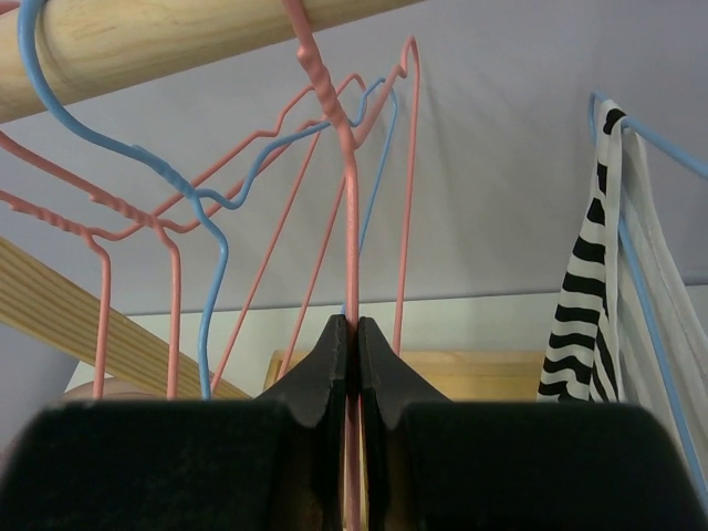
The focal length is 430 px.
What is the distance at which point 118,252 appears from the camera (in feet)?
2.228

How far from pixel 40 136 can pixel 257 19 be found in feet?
1.639

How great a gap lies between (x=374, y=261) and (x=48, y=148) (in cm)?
42.1

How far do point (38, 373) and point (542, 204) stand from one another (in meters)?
0.948

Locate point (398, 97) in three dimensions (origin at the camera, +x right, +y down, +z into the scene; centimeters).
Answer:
(3.6, -15.4, 38.6)

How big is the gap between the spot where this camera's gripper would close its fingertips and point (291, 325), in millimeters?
616

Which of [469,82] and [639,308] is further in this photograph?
[469,82]

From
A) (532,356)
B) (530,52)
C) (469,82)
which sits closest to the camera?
(530,52)

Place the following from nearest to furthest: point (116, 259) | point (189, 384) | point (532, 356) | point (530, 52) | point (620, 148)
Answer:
point (620, 148)
point (530, 52)
point (189, 384)
point (532, 356)
point (116, 259)

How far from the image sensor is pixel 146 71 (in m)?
0.125

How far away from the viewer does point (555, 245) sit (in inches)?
21.16

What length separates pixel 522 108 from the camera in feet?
1.247

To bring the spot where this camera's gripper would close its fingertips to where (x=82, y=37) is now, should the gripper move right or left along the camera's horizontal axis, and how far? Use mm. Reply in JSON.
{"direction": "left", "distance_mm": 75}

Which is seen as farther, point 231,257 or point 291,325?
point 291,325

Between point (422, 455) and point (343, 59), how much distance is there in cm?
37.8

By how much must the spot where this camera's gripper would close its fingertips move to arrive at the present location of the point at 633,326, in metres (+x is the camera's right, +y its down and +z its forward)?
(0.168, 0.015, 0.111)

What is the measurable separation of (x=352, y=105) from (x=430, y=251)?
0.245 metres

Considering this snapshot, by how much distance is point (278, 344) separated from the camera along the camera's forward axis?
2.413ft

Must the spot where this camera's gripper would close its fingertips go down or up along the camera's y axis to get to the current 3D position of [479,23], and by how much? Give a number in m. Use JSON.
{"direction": "up", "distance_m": 0.205}

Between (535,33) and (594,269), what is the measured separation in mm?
186

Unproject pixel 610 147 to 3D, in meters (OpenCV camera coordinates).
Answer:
(0.146, -0.071, 0.249)

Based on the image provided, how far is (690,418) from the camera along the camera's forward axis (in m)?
0.196

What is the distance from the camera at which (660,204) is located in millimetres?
458

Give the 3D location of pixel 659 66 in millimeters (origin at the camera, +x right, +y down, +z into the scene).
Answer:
(235, -159, 334)

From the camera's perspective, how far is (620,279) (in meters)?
0.275

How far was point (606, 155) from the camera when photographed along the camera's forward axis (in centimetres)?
25.7
